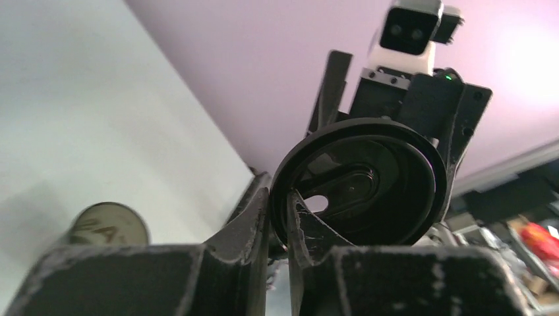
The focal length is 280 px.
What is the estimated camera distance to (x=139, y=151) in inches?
20.55

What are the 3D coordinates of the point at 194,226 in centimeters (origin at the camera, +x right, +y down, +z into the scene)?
(-16.8, 13.1, 54.7)

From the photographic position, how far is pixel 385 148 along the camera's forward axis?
13.7 cm

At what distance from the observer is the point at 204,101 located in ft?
2.765

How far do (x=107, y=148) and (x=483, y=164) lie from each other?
0.872m

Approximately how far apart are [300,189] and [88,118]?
1.535 feet

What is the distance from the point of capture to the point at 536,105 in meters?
0.664

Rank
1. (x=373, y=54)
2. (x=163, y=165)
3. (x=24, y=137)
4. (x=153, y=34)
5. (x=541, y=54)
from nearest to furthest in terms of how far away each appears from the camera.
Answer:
(x=373, y=54) → (x=24, y=137) → (x=163, y=165) → (x=541, y=54) → (x=153, y=34)

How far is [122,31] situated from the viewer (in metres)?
0.641

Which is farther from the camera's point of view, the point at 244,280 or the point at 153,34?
the point at 153,34

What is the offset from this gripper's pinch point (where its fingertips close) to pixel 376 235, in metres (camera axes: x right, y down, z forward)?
(0.055, 0.025, 0.009)

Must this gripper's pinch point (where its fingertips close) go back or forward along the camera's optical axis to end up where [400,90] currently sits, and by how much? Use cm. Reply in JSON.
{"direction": "forward", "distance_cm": 11.0}

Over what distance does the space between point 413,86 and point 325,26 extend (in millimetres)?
526

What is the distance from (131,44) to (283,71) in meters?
0.370

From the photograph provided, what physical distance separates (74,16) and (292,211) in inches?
26.19

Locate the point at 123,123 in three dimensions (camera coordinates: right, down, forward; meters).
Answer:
(-0.292, -0.066, 0.521)

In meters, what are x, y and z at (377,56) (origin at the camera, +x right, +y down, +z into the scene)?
(0.092, -0.098, 0.269)

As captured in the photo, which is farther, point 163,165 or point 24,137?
point 163,165

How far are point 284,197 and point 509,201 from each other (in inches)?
48.51

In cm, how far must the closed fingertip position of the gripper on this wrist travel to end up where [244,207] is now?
58.1

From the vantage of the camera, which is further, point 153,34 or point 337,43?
point 153,34

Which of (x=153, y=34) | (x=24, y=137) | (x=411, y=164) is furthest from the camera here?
(x=153, y=34)

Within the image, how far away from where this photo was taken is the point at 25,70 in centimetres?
41.5

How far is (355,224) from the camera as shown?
0.158 m

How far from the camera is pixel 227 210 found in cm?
66.0

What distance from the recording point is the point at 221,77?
2.634 feet

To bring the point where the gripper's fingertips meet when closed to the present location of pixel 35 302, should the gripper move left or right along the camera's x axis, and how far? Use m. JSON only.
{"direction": "left", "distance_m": 0.024}
